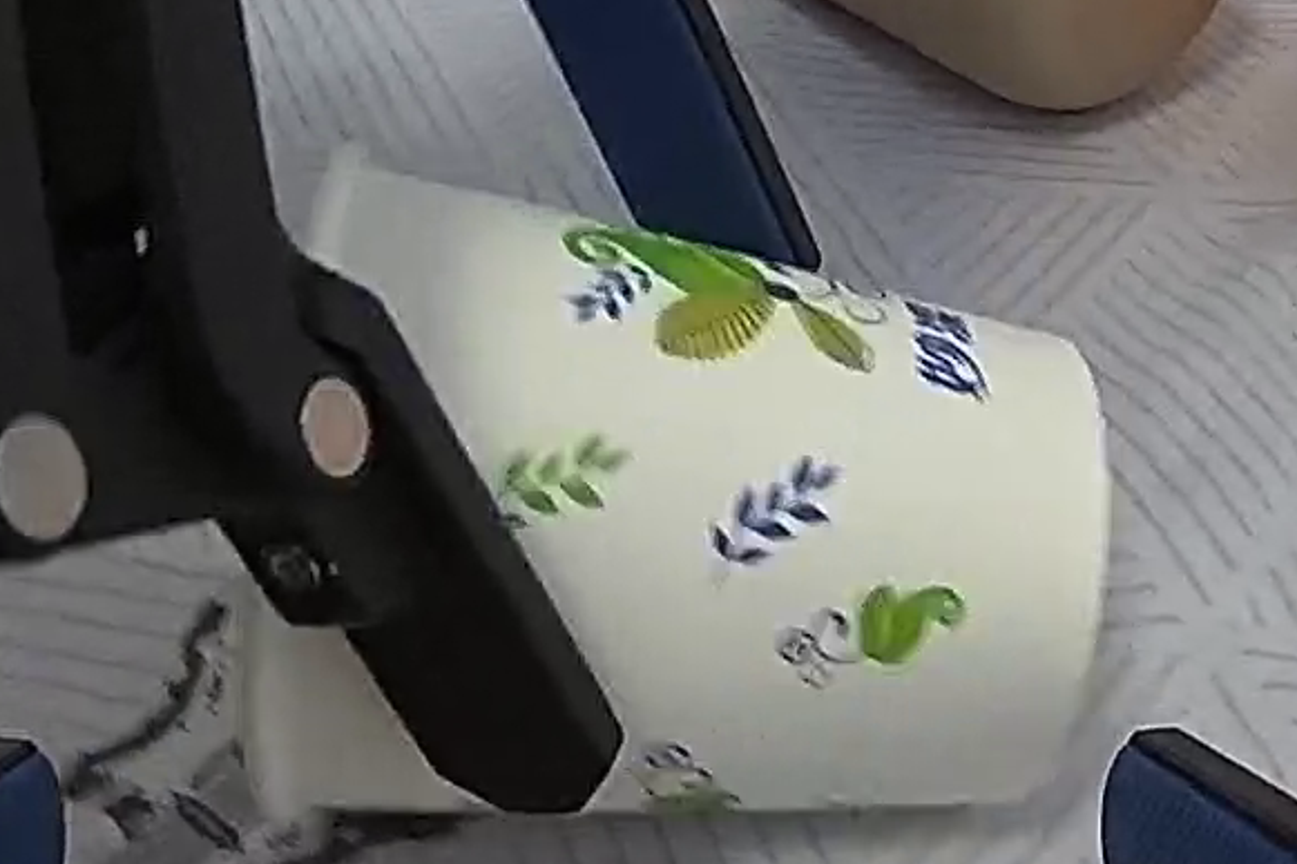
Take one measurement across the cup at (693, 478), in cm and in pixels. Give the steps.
True span ≈ 5.4 cm
Opposite edges: (610, 812), (748, 258)
Apparent span = √((748 - 610)² + (812 - 258)²) = 571 px
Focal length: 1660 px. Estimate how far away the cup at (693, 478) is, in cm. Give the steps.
Distance = focal length × true span / apparent span = 1660 × 5.4 / 571 = 15.7 cm
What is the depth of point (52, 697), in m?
0.20
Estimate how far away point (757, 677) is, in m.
0.15
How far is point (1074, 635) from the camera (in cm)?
15.4
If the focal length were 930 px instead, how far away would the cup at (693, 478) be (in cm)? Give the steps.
Distance = focal length × true span / apparent span = 930 × 5.4 / 571 = 8.8 cm
